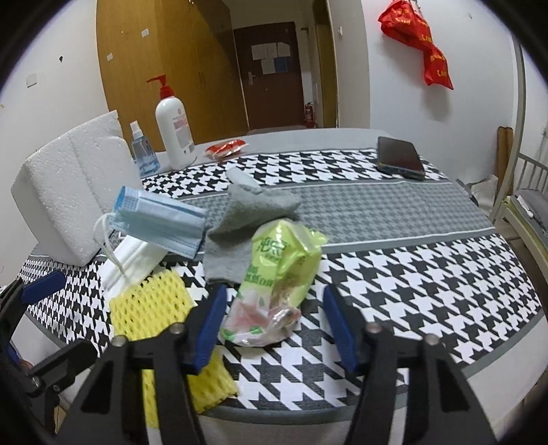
Prompt: camera to the spot at pixel [219, 99] distance pls
Round it.
Response: around 204 cm

Prompt: camera to the spot at pixel [325, 170] distance pls
Round it.
Response: around 28 cm

Prompt: camera to the spot at pixel [225, 396] distance pls
Round it.
Response: around 8 cm

Prompt: camera to the spot at pixel [162, 217] distance pls
Round it.
Response: around 15 cm

